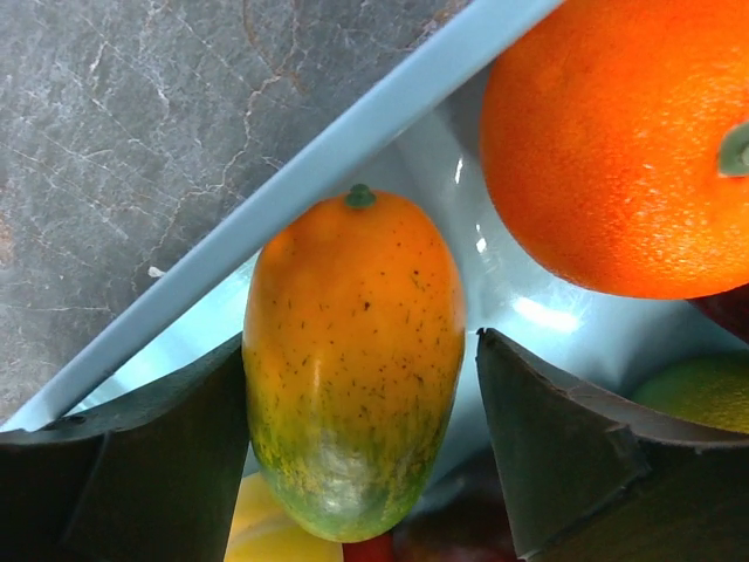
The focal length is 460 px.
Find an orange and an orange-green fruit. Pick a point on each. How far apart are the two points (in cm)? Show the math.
Orange: at (612, 105), depth ≈ 7.7 cm
Orange-green fruit: at (355, 338), depth ≈ 9.9 cm
Gap in the image plane ≈ 6.2 cm
Depth gap = 9.9 − 7.7 = 2.2 cm
Straight-line distance = √(gap in the image plane² + depth gap²) = √(6.2² + 2.2²) = 6.6 cm
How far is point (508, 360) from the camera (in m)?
0.12
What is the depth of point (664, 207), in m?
0.08
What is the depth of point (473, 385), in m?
0.17
